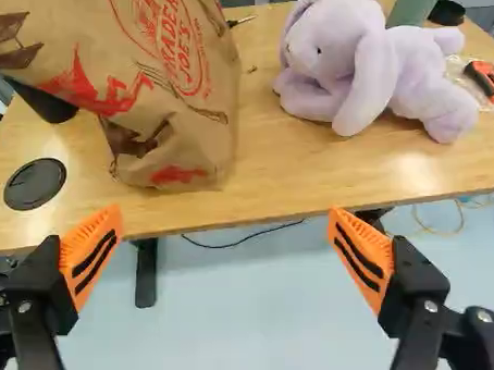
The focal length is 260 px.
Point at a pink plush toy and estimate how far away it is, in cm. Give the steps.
Pixel: (349, 69)
Opposite edges: (280, 51), (445, 78)
Apparent size = sqrt((445 - 280)^2 + (78 - 51)^2) = 167 px
True size ≈ 23.8 cm
Depth = focal length * true size / apparent size = 260 * 23.8 / 167 = 37.1 cm
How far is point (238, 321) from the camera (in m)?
0.894
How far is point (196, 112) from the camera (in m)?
0.337
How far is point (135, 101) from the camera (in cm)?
21.1
